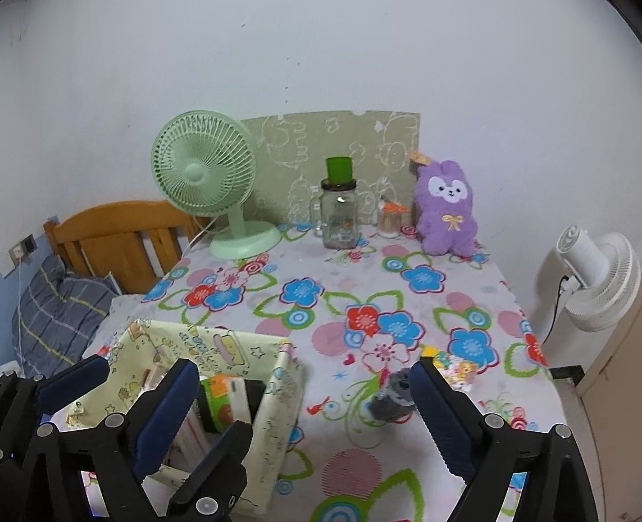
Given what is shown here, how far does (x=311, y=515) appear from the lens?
170 millimetres

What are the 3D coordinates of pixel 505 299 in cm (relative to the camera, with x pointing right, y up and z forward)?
(32.8, -6.0, 41.0)

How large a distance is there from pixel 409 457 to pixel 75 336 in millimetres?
987

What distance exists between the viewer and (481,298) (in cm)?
41.8

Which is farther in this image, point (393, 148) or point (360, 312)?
point (393, 148)

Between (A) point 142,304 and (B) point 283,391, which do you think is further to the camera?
(A) point 142,304

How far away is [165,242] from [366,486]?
0.834 meters

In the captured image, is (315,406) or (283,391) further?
(315,406)

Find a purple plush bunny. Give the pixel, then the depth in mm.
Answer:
[448,212], 522 mm

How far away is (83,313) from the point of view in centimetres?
68.0

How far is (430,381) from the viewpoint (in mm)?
92

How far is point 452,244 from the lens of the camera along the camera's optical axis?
20.82 inches

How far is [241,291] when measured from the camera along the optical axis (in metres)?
0.479

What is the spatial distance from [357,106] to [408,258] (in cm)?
35.6

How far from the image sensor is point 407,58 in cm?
47.6

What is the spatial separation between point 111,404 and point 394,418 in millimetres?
307

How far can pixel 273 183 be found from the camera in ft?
2.232

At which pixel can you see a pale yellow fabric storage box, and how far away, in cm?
[279,410], 19.7 cm

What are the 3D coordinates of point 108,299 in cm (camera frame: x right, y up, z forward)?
(-75.8, -12.3, 77.3)
